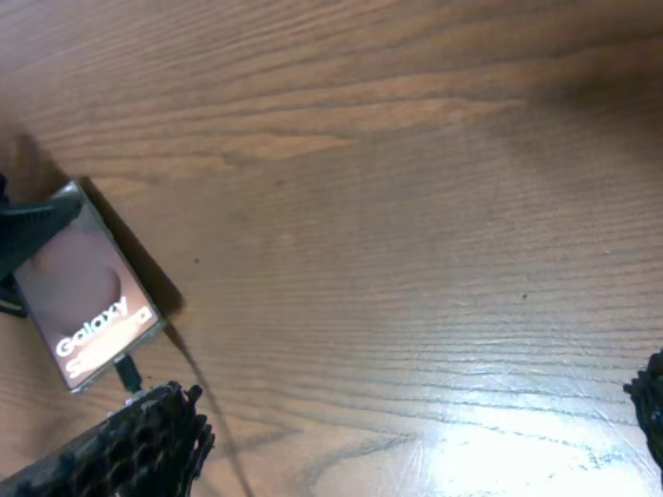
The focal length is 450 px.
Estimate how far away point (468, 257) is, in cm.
24.5
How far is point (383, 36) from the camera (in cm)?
26.6
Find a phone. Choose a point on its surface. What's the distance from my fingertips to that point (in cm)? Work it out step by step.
Where the fingertips would meet: at (398, 410), depth ≈ 9.5 cm
Phone: at (94, 315), depth ≈ 33.7 cm
Forward = object depth − fingertip depth = 33.7 − 9.5 = 24.2 cm
Right of the fingertips ≈ -23.1 cm
Down from the fingertips ≈ 1.8 cm
Total distance = √(forward² + right² + down²) = √(24.2² + (-23.1)² + 1.8²) = 33.5 cm
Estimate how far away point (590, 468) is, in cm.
22.1
